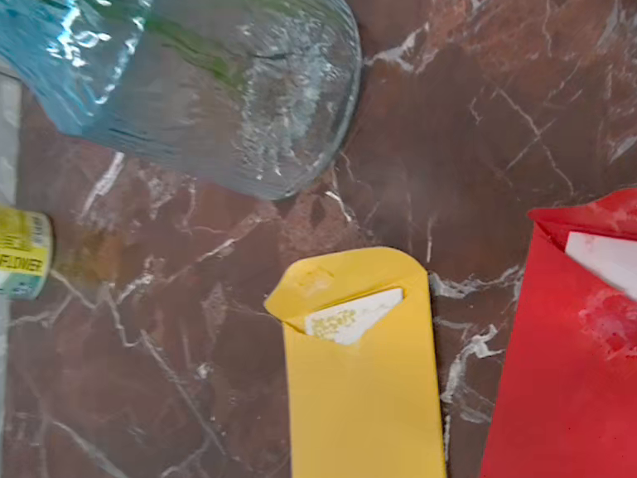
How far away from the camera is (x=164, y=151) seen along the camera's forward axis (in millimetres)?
319

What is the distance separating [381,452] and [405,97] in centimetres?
17.2

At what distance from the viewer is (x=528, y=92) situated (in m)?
0.248

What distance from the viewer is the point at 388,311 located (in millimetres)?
283

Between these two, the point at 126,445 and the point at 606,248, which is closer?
the point at 606,248

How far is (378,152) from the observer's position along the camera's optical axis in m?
0.316

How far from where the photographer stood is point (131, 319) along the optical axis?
50.0 cm

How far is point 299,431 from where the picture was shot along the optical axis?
0.321m

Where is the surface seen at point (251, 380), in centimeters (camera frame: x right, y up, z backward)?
(-3.9, -8.3, -36.6)

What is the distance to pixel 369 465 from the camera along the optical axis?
0.906ft

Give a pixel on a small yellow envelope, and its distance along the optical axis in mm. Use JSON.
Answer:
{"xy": [369, 425], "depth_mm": 281}

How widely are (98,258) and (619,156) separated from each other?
46.6 centimetres

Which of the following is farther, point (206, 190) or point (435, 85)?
point (206, 190)

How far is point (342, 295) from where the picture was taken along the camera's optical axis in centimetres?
30.3

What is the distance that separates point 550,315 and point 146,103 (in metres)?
0.198

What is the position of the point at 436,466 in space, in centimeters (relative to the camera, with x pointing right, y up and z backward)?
(5.2, -9.7, -24.4)

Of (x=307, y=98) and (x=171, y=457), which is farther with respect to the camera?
(x=171, y=457)

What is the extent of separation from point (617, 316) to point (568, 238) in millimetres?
38
